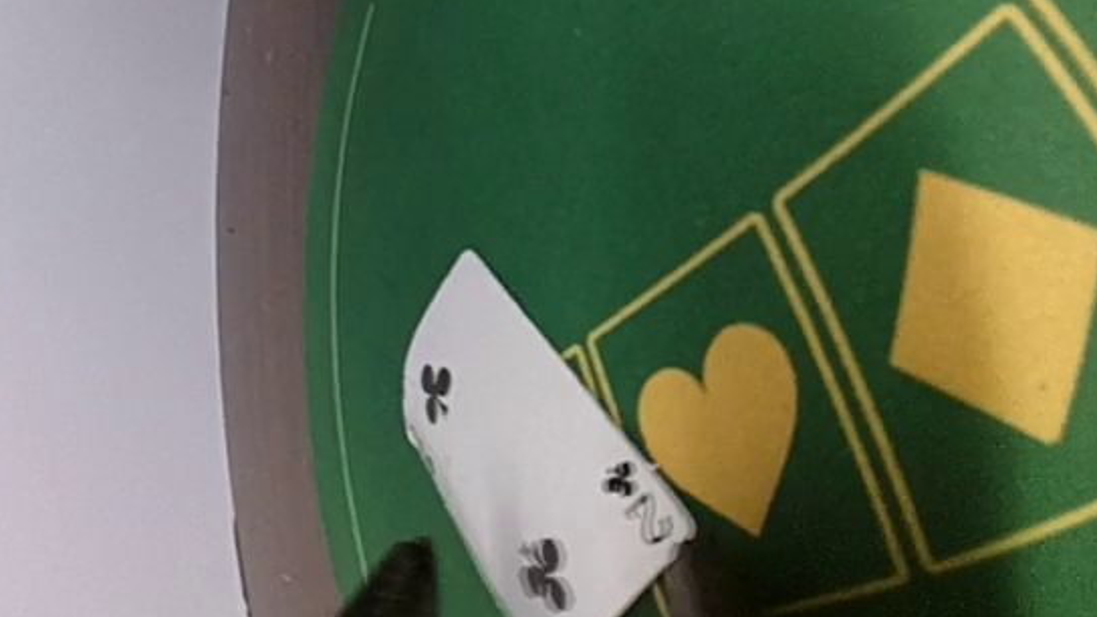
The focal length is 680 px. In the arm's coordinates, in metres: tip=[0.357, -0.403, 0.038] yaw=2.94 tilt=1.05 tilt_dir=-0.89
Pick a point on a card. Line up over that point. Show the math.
Card: at (571, 523)
Going straight down, the gripper lands at: (642, 549)
Gap right in the picture ≈ -0.019 m
Gap up in the picture ≈ 0.001 m
Picture right, in the arm's axes = (cos(yaw), sin(yaw)) = (cos(2.94), sin(2.94)) = (-0.980, 0.200)
Picture up, in the arm's axes = (-sin(yaw), cos(yaw)) = (-0.200, -0.980)
Move = gap right × picture right + gap up × picture up = -0.019 × (-0.980, 0.200) + 0.001 × (-0.200, -0.980) = (0.018, -0.005) m
Target = tip + move = (0.357, -0.403) + (0.018, -0.005) = (0.375, -0.408) m
Distance to move = √(0.018² + (-0.005)²) = 0.019 m
Lined up before moving (within 0.02 m)? 0.019 < 0.02, so yes
